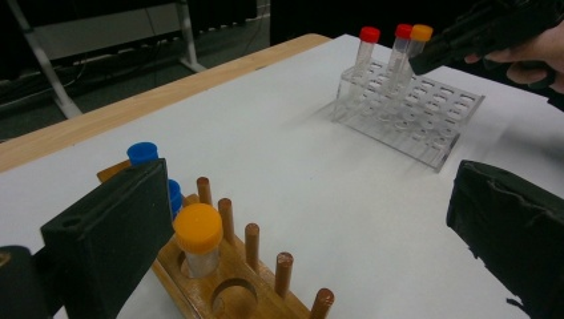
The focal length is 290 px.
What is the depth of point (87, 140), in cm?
36.0
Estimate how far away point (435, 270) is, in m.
0.25
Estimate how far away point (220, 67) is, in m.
0.57
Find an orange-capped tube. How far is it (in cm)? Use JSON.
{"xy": [196, 225], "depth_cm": 12.6}
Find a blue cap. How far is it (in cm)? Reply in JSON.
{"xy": [141, 150], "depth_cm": 16.8}
